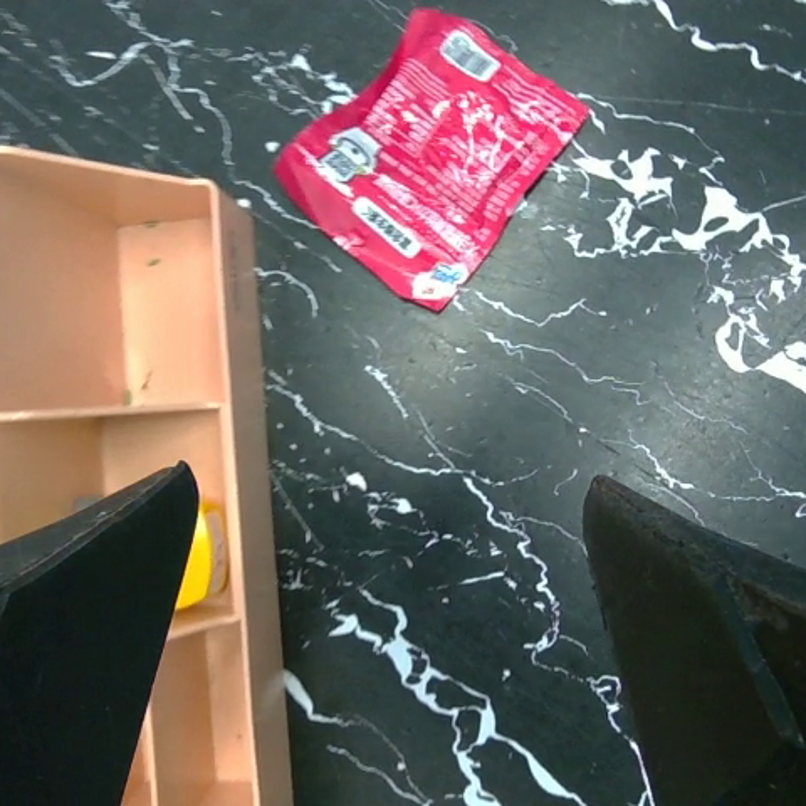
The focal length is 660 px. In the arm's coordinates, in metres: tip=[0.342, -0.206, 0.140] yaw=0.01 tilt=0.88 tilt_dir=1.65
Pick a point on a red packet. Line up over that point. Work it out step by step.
Red packet: at (415, 175)
Where the gripper would land: (417, 454)
Error right in the image ≈ -0.001 m
Error up in the image ≈ 0.113 m
Image right, in the arm's axes = (cos(yaw), sin(yaw)) = (cos(0.01), sin(0.01)) = (1.000, 0.010)
Image up, in the arm's axes = (-sin(yaw), cos(yaw)) = (-0.010, 1.000)
Move = error right * image right + error up * image up = -0.001 * (1.000, 0.010) + 0.113 * (-0.010, 1.000) = (-0.002, 0.113) m
Goal = tip + move = (0.342, -0.206) + (-0.002, 0.113) = (0.340, -0.093) m
Distance to move = sqrt((-0.002)^2 + 0.113^2) = 0.113 m
Lined up already (within 0.02 m)? 0.113 >= 0.02, so no
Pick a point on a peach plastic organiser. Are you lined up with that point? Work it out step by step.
Peach plastic organiser: at (113, 286)
Where the gripper would land: (417, 454)
Error right in the image ≈ -0.130 m
Error up in the image ≈ 0.070 m
Image right, in the arm's axes = (cos(yaw), sin(yaw)) = (cos(0.01), sin(0.01)) = (1.000, 0.010)
Image up, in the arm's axes = (-sin(yaw), cos(yaw)) = (-0.010, 1.000)
Move = error right * image right + error up * image up = -0.130 * (1.000, 0.010) + 0.070 * (-0.010, 1.000) = (-0.131, 0.069) m
Goal = tip + move = (0.342, -0.206) + (-0.131, 0.069) = (0.211, -0.137) m
Distance to move = sqrt((-0.131)^2 + 0.069^2) = 0.148 m
Lined up (within 0.02 m)? 0.148 >= 0.02, so no
